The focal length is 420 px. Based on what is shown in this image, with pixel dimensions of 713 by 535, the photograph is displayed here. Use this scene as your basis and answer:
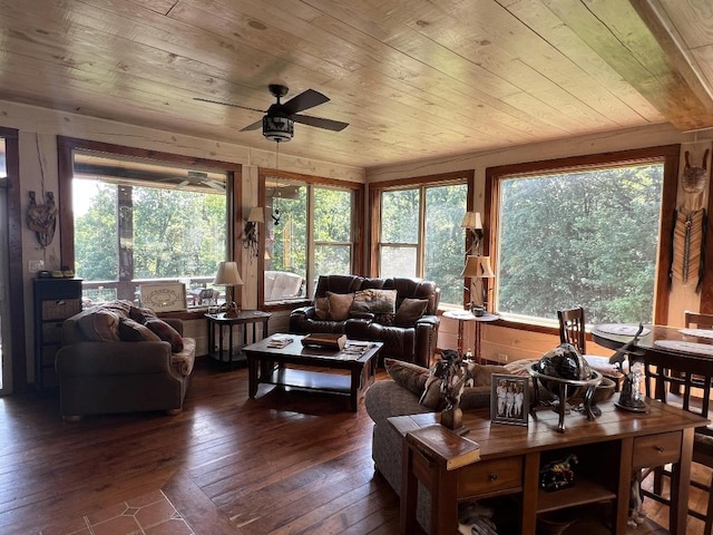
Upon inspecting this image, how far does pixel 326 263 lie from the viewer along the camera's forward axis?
20.9 feet

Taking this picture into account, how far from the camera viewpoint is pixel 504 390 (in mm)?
1770

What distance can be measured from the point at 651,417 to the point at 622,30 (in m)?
1.75

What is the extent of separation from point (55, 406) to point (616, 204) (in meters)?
5.49

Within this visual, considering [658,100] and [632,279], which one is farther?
[632,279]

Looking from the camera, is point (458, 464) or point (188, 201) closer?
point (458, 464)

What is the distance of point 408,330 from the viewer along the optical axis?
186 inches

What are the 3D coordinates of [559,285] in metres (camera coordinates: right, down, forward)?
(2.24, 0.20, 4.62)

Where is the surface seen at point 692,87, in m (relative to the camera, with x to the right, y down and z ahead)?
(2.09, -1.12, 2.61)

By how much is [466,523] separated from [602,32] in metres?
2.27

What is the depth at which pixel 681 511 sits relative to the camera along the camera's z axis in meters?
1.88

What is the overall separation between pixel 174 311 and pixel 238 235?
3.87 feet

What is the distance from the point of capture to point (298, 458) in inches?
109

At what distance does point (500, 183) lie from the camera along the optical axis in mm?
5062

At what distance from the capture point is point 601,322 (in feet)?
14.3

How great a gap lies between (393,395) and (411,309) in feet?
9.12

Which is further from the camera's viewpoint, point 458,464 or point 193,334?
point 193,334

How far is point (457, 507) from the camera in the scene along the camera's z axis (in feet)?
4.97

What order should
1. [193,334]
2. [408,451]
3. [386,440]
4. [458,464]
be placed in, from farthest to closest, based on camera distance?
[193,334] > [386,440] > [408,451] > [458,464]

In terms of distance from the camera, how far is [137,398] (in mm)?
3332

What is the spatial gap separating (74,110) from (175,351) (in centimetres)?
241

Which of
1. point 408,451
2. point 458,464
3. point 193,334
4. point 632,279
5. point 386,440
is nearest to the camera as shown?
point 458,464

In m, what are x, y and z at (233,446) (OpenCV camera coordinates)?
(-0.86, 1.24, 2.92)
